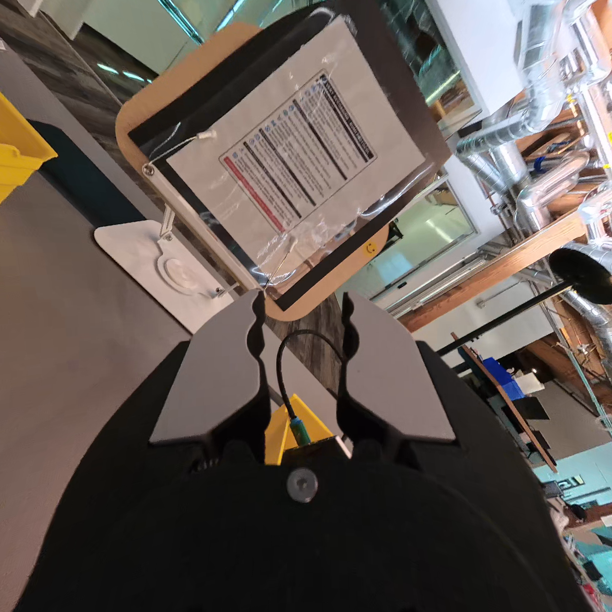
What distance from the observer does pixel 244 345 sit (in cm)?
9.1

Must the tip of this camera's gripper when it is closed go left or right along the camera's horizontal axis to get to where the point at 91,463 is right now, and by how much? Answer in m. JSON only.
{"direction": "left", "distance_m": 0.046}

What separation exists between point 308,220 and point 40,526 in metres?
0.384

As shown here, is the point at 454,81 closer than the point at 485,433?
No

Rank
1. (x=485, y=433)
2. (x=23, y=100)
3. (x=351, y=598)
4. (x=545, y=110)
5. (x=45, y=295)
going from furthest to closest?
(x=545, y=110) → (x=23, y=100) → (x=45, y=295) → (x=485, y=433) → (x=351, y=598)

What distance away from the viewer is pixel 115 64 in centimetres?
281.3

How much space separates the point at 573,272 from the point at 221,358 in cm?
220.5

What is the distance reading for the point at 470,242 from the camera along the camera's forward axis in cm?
380.9

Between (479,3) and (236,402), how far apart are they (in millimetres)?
3167

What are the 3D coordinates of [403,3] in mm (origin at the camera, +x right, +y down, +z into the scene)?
(981, -3052, 2586)

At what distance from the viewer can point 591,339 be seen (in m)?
3.972

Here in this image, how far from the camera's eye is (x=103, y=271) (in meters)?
0.340

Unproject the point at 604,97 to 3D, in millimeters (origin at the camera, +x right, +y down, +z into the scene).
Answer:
(2265, -1587, 1951)

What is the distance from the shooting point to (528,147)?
3.273 metres

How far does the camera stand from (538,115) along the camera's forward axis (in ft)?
6.563

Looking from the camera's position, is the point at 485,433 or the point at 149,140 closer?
the point at 485,433

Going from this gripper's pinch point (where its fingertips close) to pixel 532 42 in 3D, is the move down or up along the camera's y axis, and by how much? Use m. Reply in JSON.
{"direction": "up", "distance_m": 1.851}

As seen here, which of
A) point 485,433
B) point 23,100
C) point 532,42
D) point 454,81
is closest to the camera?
point 485,433

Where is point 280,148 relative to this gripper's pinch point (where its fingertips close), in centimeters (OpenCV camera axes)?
(-3.2, -20.2, 19.5)

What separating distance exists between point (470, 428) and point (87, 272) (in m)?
0.414

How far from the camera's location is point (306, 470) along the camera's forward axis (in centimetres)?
5.3

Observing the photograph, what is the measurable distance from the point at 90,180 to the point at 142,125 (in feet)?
0.633

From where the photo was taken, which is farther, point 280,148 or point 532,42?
point 532,42

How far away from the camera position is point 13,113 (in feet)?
0.788

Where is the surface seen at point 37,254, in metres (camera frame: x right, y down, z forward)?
(-0.299, -0.058, 0.285)

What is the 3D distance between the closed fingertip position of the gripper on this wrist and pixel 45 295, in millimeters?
299
